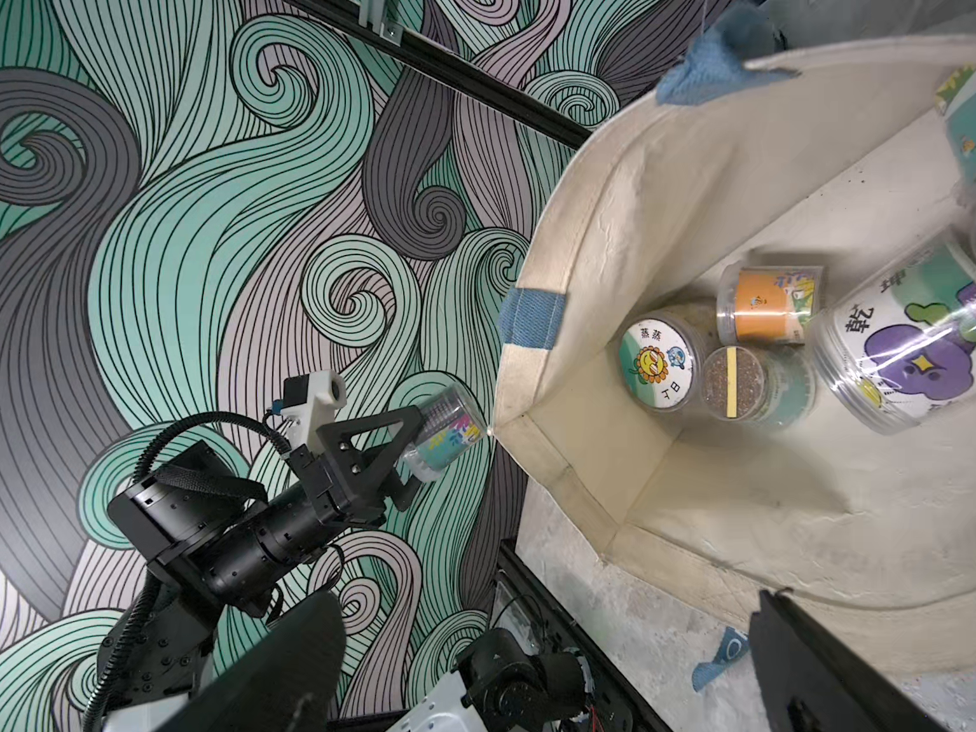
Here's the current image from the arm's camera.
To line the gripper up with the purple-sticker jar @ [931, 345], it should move 203mm right and 3mm up.
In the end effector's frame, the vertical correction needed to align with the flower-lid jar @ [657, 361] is 63mm down.
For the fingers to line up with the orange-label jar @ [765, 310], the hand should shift 170mm right.
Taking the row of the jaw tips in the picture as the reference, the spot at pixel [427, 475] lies above it.
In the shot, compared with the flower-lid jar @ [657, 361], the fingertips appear lower.
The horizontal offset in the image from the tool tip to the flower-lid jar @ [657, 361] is 100mm right.
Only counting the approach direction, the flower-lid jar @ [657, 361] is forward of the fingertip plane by 271mm.
